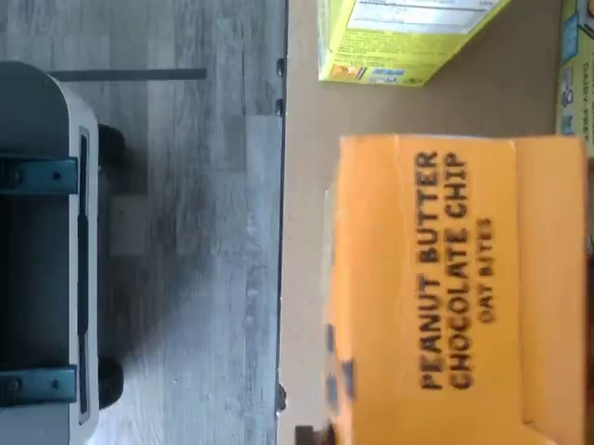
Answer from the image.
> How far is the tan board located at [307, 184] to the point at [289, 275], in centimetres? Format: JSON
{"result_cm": 4.3}
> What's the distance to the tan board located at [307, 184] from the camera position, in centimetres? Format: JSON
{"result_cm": 26.1}
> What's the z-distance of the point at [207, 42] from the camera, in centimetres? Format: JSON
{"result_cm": 98.9}
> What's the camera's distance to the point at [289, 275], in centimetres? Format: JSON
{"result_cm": 26.1}
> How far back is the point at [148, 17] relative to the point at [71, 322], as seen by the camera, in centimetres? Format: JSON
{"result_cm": 32.8}
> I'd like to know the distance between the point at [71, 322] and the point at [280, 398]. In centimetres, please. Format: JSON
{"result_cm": 47.9}
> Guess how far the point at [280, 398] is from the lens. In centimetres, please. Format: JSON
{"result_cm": 26.3}
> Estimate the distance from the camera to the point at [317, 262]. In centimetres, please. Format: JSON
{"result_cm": 26.0}
